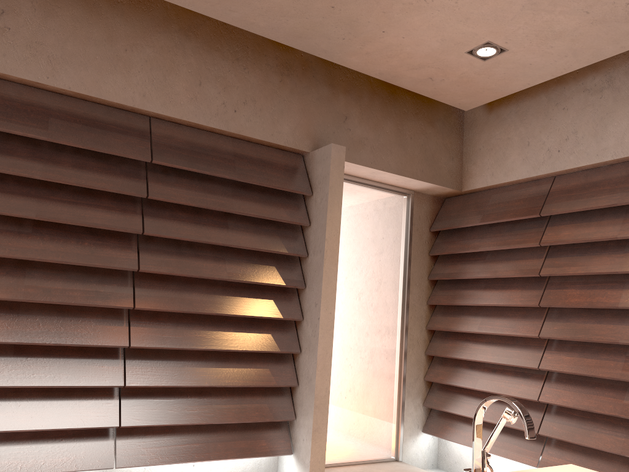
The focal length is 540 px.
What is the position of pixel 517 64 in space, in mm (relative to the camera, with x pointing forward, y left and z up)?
(3149, -1174, 992)

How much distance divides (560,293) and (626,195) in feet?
2.22

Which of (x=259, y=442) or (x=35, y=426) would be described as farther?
(x=259, y=442)

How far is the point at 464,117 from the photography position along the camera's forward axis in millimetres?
4224

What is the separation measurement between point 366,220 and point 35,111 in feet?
7.39

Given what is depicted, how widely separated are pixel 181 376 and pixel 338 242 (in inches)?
44.8

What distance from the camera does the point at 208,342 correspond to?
291cm

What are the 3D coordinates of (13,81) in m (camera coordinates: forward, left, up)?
(2.65, 1.46, 0.75)

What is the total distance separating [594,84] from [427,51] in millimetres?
1107

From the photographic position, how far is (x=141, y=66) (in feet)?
9.57

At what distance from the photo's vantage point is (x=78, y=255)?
8.57ft

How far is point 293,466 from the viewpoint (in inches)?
122

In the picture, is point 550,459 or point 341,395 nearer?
point 550,459

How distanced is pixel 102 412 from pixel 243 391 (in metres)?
0.76

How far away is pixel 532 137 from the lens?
3.66 metres

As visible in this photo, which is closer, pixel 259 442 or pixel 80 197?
pixel 80 197

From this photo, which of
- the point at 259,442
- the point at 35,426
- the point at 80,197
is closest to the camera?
the point at 35,426

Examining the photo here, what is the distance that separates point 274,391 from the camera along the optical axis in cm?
316

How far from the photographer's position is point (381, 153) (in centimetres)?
375

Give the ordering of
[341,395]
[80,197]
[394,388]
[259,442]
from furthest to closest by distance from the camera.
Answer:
[394,388] > [341,395] > [259,442] > [80,197]

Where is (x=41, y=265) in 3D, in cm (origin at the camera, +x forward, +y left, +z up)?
(259, 130, -14)

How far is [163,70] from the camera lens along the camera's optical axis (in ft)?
9.77

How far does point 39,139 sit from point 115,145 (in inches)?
13.8
